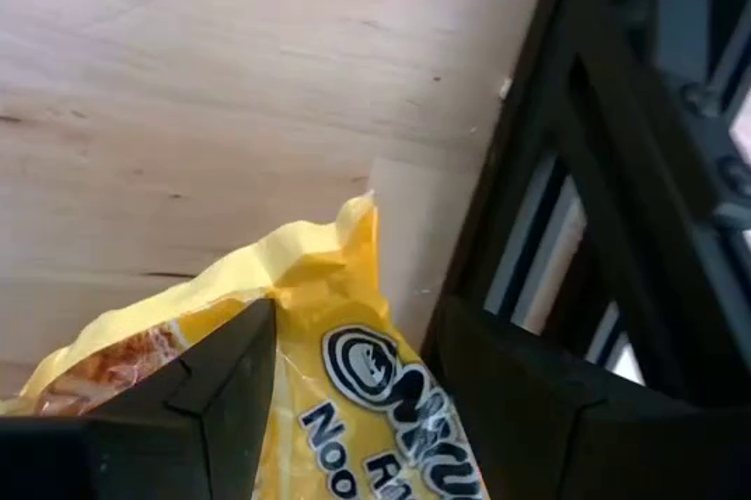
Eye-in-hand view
Question: If the black frame rail @ (641, 63) and the yellow ramen noodle packet @ (363, 441) swapped places, which way would the black frame rail @ (641, 63) have to move across the image, right or left?
Options: right | left
Answer: left

Question: If a crop box centered on the yellow ramen noodle packet @ (363, 441) were slid until it was centered on the black frame rail @ (641, 63), would it slide left or right?
Options: left | right
Answer: right

